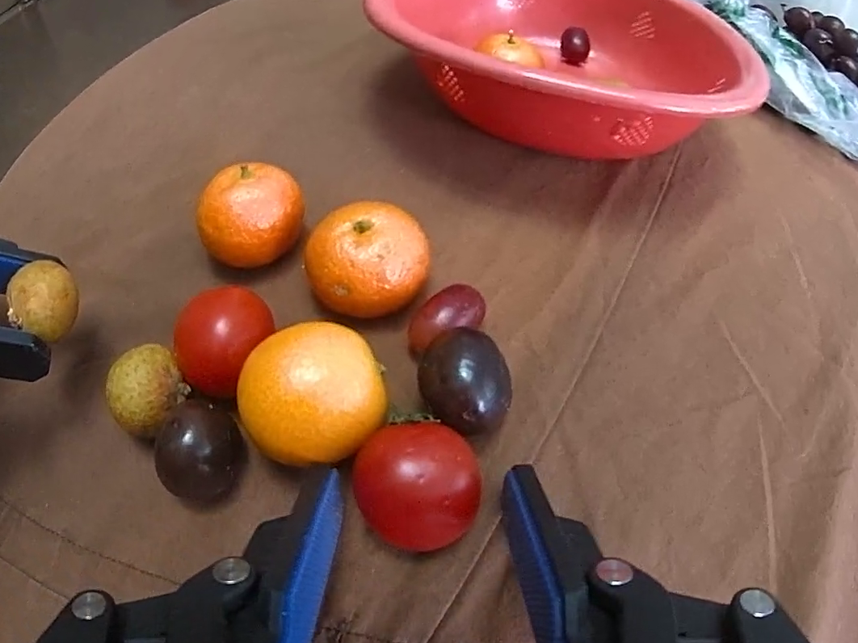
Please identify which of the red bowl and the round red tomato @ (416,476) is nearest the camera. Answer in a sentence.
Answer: Between the red bowl and the round red tomato @ (416,476), the one that comes first in depth is the round red tomato.
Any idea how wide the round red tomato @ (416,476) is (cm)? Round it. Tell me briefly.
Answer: The round red tomato @ (416,476) has a width of 3cm.
